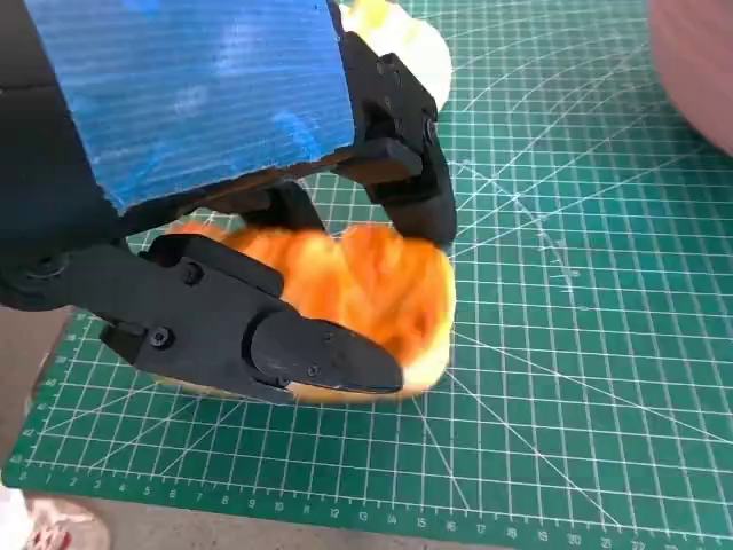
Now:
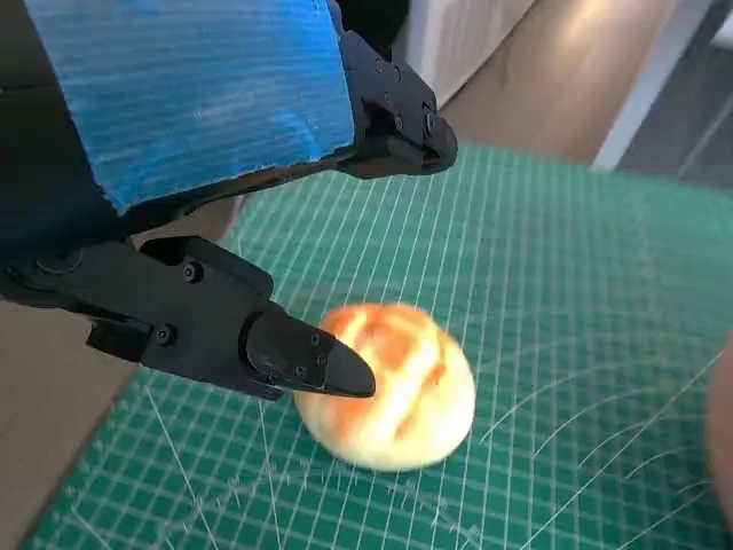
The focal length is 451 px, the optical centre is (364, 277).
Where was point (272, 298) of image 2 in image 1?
hidden
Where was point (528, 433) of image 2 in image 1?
[503, 99]
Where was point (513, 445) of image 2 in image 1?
[492, 109]
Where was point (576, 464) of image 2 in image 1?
[546, 111]
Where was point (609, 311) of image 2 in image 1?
[564, 13]
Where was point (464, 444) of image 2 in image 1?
[450, 114]
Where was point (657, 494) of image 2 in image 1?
[616, 117]
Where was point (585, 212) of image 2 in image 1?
out of view
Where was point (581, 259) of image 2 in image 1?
out of view
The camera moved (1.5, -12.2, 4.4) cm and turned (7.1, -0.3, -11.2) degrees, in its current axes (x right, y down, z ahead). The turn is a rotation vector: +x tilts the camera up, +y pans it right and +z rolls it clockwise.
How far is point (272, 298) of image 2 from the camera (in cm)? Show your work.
Match in image 1: hidden, so can't triangulate
Depth: about 24.8 cm
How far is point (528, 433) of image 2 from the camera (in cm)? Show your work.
Match in image 1: (503, 99)
Lens distortion: small
With the camera's turn undone = (503, 99) rotated by (-7.1, 0.3, 11.2) degrees = (526, 189)
Disparity in y = 189 - 433 = -244 px
Pixels from centre = 189 - 277 = -88 px
Depth = (focal length * move down - pixels from centre * move ahead) / disparity = (451 * (-12.2) - (-88) * 4.4) / (-244) = (-5502.2 - (-387.2)) / (-244) = -5115 / (-244) = 21.0 cm
